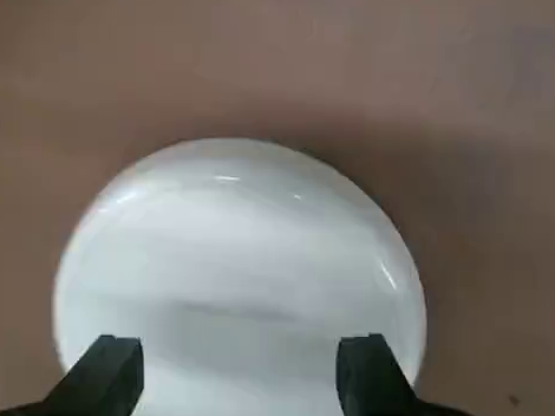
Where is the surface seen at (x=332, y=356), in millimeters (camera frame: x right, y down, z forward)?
(23, 63, 195)

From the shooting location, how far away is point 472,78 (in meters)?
0.189

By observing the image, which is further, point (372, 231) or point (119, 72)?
point (119, 72)

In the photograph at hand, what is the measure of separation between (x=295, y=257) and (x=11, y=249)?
16.0cm

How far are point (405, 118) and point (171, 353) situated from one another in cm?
14.7

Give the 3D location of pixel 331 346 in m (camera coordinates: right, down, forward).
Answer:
(0.023, 0.058, 0.194)

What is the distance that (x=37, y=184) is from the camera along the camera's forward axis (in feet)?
0.754

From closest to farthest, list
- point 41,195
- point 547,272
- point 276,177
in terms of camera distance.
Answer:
1. point 276,177
2. point 547,272
3. point 41,195

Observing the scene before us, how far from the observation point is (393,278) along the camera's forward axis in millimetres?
186

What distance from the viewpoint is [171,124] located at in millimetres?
212

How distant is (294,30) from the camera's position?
0.639 feet

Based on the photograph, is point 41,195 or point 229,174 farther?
point 41,195

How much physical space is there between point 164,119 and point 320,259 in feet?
0.319

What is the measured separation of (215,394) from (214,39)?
159 millimetres

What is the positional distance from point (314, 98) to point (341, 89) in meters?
0.012

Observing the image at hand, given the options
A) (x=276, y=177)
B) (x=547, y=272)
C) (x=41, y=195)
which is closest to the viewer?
(x=276, y=177)

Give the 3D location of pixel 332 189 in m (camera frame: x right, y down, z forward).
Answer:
(0.022, -0.008, 0.187)

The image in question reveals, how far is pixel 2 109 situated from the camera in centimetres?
22.3

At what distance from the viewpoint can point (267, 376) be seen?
7.92 inches

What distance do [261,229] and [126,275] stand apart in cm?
6.5

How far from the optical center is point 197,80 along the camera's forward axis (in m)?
0.206

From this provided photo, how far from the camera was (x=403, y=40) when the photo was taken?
0.189 m

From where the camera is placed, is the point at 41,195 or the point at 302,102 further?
the point at 41,195
